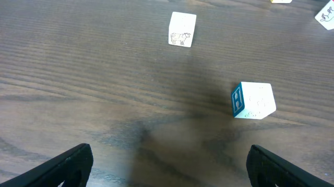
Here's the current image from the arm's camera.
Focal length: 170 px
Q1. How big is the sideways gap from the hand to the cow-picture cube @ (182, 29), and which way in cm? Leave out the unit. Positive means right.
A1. 1.8

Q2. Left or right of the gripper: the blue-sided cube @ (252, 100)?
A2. right

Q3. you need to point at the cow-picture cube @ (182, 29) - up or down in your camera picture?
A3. up

